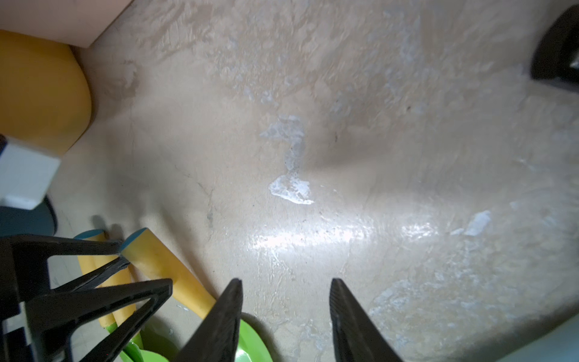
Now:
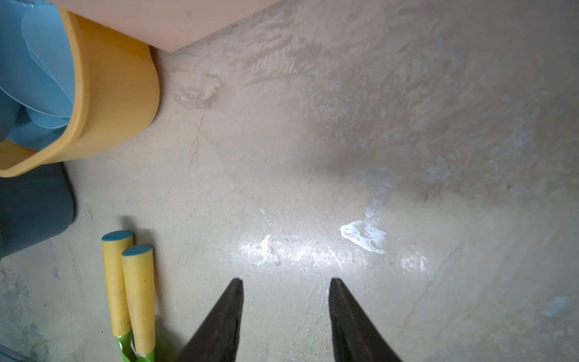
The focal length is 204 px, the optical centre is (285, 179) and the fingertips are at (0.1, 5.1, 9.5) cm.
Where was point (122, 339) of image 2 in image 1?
[109, 329]
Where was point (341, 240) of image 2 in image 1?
[273, 198]
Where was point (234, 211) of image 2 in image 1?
[178, 191]
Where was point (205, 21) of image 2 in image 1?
[97, 5]
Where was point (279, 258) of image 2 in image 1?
[225, 228]
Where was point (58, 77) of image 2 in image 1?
out of view
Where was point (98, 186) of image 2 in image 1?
[67, 194]
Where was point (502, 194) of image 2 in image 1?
[404, 117]
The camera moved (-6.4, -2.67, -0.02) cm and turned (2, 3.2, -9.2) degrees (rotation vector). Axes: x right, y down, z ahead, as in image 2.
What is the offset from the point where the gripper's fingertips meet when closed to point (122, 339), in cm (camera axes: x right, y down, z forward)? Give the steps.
Match in image 1: (109, 329)
Lens distortion: small
Without the rotation = (109, 329) rotated by (-2, -3.2, 9.2) degrees = (58, 315)
Shift in x = 58 - 122 = -64 px
Pixels from centre = 58 - 285 = -227 px
Depth = (focal length * move right - pixels from centre * move ahead) / shift = (204 * (-6.4) - (-227) * (-0.02)) / (-64) = (-1305.6 - 4.54) / (-64) = -1310.14 / (-64) = 20.5 cm
Right of the camera ~ -16.5 cm
Down from the camera ~ 15.1 cm
Offset = (right, down, depth) - fingertips = (-16.5, 15.1, 20.5) - (0.1, 5.1, 9.5) = (-16.6, 10.0, 11.0) cm
Between the fingers? no
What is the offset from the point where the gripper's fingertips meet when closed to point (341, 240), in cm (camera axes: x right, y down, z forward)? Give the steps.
Match in image 1: (273, 198)
Lens distortion: small
Without the rotation = (273, 198) rotated by (-2, -3.2, 9.2) degrees = (258, 202)
Shift in x = 258 - 341 = -83 px
Pixels from centre = 258 - 285 = -27 px
Depth = (focal length * move right - pixels from centre * move ahead) / shift = (204 * (-6.4) - (-27) * (-0.02)) / (-83) = (-1305.6 - 0.54) / (-83) = -1306.14 / (-83) = 15.7 cm
Right of the camera ~ 4.3 cm
Down from the camera ~ 4.4 cm
Offset = (right, down, depth) - fingertips = (4.3, 4.4, 15.7) - (0.1, 5.1, 9.5) = (4.2, -0.7, 6.2) cm
Between the fingers? no
